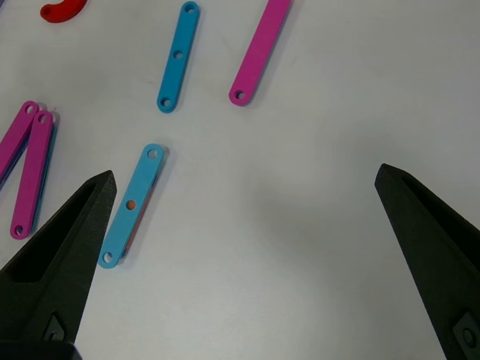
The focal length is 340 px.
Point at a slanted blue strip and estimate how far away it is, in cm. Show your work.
Pixel: (148, 165)
Edge pixels: (105, 267), (158, 145)
Apparent size = sqrt((158 - 105)^2 + (267 - 145)^2) = 133 px
True size: about 11.8 cm
Distance = focal length * true size / apparent size = 340 * 11.8 / 133 = 30.2 cm
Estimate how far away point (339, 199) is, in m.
0.286
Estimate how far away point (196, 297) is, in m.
0.291
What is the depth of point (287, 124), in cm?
30.7
